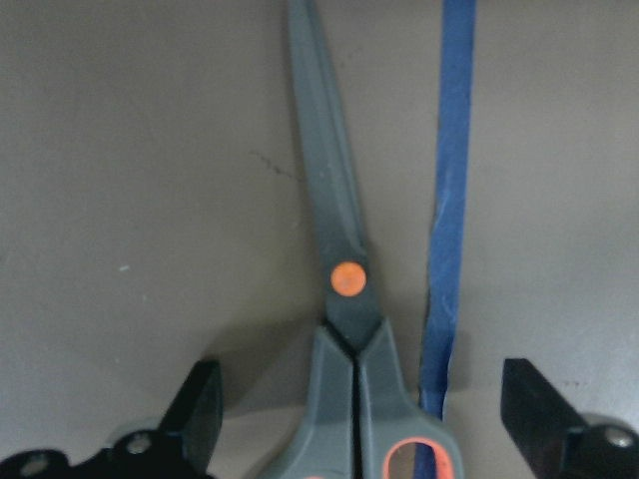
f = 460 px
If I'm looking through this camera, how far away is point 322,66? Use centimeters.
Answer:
~12.5 centimeters.
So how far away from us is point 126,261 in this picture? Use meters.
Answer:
~0.126 meters.
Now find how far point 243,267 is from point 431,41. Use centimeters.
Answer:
~8.3 centimeters.
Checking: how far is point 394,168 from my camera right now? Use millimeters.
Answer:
~134 millimeters.
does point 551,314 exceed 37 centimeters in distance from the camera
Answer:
No.
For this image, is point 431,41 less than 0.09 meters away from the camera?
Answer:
No.
